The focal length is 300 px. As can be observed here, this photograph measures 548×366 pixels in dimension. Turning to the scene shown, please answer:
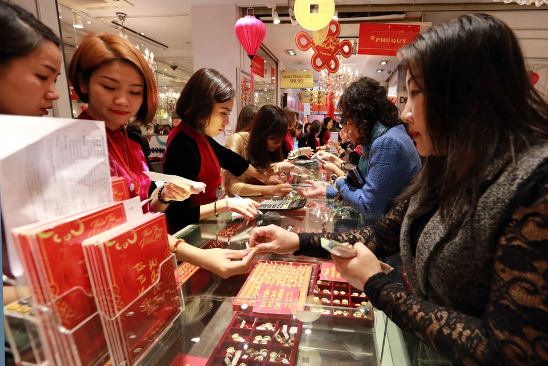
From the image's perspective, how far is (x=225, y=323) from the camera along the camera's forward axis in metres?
1.07

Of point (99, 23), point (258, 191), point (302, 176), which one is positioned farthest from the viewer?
point (99, 23)

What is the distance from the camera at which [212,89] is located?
1.93 m

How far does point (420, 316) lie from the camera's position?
0.75 meters

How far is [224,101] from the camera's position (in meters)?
2.00

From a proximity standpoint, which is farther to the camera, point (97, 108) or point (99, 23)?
point (99, 23)

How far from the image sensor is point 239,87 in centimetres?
618

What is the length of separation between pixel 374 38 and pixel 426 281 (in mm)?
5107

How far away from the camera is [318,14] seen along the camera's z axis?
3.44 meters

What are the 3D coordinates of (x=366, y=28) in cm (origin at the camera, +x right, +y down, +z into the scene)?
(155, -260, 500)

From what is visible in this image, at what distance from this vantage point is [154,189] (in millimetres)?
1604

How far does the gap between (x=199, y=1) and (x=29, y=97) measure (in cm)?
570

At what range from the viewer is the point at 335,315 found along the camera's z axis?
3.47 feet

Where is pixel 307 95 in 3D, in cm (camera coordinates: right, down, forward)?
(173, -451, 1541)

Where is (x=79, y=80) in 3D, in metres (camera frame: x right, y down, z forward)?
(-0.80, -0.42, 1.23)

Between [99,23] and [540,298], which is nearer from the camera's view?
[540,298]

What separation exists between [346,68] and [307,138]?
3494mm

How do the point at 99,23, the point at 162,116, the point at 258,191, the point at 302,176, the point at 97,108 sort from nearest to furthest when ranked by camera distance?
the point at 97,108 → the point at 258,191 → the point at 302,176 → the point at 99,23 → the point at 162,116

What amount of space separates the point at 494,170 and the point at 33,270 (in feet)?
3.31

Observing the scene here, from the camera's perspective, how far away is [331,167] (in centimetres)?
298

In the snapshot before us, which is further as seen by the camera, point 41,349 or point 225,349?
point 225,349

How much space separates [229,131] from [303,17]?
11.0 feet

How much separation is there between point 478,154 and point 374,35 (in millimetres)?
5014
